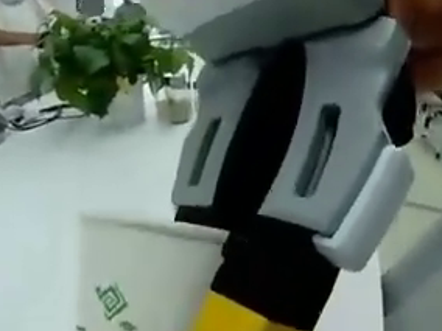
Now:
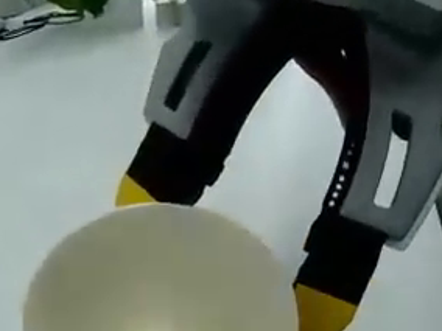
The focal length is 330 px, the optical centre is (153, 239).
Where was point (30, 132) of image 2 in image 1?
[40, 238]
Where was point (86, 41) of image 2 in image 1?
[93, 141]
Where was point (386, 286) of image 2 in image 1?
out of view
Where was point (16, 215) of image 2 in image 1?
[28, 311]
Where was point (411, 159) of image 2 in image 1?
moved
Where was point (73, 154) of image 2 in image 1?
[73, 262]
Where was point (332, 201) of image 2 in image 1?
moved
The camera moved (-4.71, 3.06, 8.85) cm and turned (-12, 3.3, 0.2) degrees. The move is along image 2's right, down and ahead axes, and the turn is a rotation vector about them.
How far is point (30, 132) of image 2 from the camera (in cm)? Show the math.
In image 1: (40, 238)
Lens distortion: too large to triangulate
Depth ~ 36.9 cm
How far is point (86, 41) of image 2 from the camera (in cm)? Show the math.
In image 1: (93, 141)
Lens distortion: too large to triangulate
Depth ~ 59.4 cm
